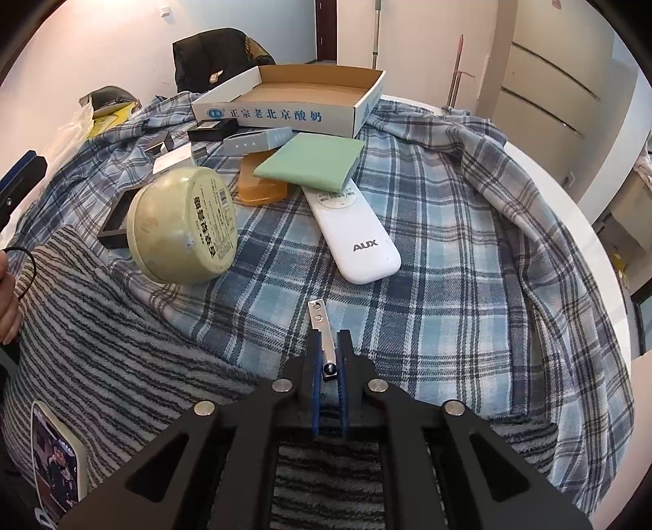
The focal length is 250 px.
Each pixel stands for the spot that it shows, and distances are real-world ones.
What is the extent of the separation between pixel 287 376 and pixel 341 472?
0.065 meters

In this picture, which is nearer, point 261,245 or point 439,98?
point 261,245

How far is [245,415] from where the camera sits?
6.1 centimetres

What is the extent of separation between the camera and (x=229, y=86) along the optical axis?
0.305 m

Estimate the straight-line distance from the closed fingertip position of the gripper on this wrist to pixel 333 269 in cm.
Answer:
5.2

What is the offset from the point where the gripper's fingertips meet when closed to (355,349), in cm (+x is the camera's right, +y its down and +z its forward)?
(1.6, 0.7, 0.7)

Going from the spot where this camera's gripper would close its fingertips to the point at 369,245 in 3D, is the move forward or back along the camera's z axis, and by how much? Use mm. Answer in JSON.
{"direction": "forward", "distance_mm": 25}

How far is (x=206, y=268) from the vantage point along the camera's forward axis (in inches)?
4.95

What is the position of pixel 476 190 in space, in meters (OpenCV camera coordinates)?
(0.150, -0.081, 0.205)

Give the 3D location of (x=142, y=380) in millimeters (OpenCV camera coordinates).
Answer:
(-103, 61, 103)

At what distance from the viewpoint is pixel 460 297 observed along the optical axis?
0.495ft

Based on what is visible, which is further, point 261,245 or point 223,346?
point 261,245

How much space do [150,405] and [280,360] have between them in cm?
8.2

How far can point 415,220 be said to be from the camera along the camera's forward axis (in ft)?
0.615

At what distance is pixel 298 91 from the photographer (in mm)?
329

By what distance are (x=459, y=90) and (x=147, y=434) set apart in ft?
5.909

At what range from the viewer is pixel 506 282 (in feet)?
0.505

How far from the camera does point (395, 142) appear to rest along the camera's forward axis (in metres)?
0.249

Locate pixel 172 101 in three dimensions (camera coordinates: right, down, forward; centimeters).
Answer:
(-29.4, -32.9, 33.0)

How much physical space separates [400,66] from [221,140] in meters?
1.497

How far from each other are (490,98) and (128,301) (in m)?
1.497

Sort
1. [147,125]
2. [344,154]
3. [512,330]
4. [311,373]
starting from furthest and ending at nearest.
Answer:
[147,125], [344,154], [512,330], [311,373]

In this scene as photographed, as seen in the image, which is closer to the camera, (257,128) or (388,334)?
(388,334)

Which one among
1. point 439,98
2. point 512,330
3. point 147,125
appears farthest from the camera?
point 439,98

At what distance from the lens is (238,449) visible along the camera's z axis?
0.047 m

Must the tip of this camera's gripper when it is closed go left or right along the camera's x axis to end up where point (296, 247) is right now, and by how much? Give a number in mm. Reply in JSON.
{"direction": "left", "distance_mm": 21}

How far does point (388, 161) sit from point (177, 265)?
8.32 inches
